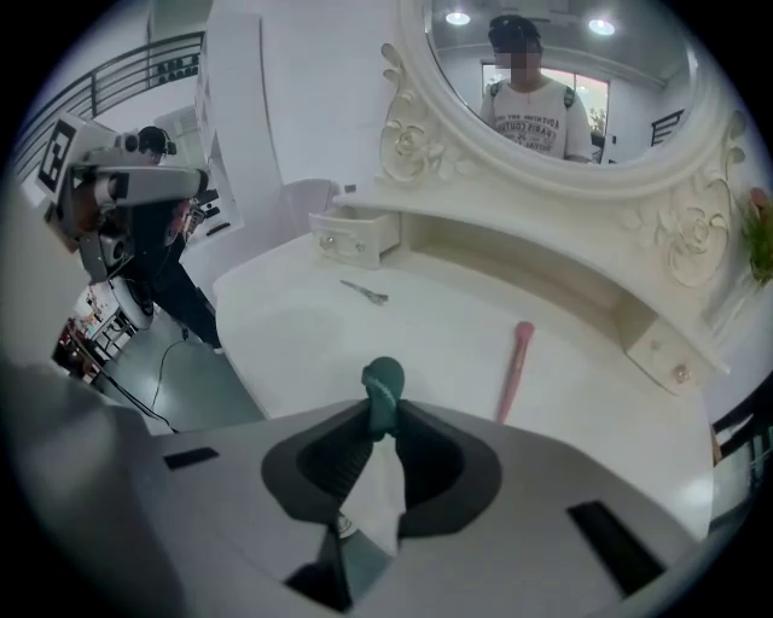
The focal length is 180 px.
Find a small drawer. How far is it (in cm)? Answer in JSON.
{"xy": [353, 234], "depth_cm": 25.8}
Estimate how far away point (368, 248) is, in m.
0.263
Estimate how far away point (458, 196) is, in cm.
29.8
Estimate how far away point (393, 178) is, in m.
0.354
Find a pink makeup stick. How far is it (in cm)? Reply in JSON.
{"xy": [517, 365], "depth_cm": 14.9}
